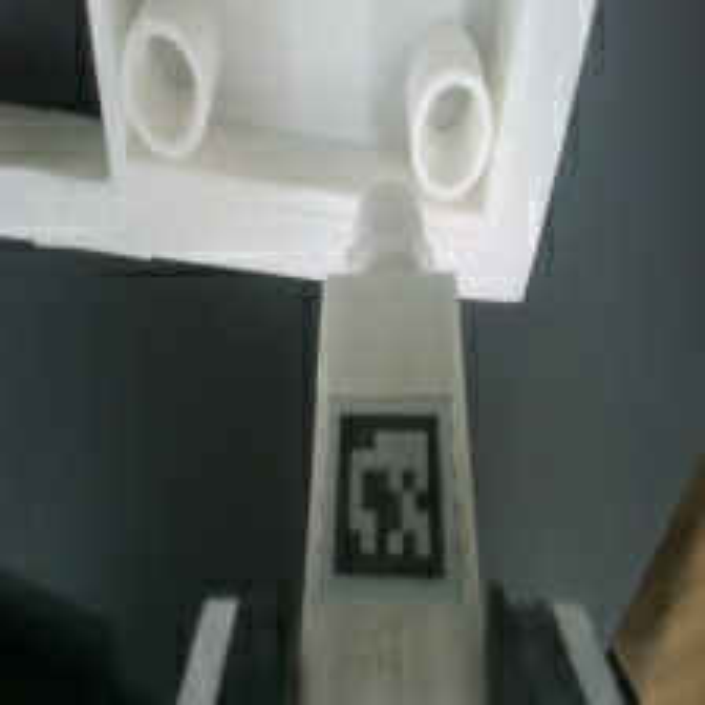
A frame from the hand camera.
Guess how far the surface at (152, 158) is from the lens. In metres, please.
roughly 0.206 m
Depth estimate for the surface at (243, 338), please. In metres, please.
roughly 0.276 m
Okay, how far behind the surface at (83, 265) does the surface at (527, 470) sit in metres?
roughly 0.065 m
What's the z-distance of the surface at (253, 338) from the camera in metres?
roughly 0.276 m
